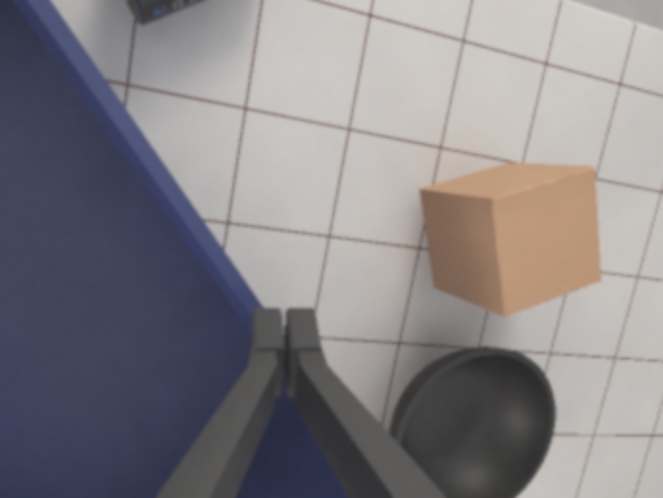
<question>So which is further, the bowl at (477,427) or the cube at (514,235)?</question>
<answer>the bowl</answer>
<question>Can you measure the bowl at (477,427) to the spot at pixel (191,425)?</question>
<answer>0.142 metres</answer>
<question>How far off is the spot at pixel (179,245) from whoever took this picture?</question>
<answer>0.202 metres</answer>
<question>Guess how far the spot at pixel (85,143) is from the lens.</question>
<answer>0.182 metres</answer>
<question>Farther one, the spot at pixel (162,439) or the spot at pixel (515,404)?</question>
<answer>the spot at pixel (515,404)</answer>
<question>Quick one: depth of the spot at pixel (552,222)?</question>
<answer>0.217 metres</answer>
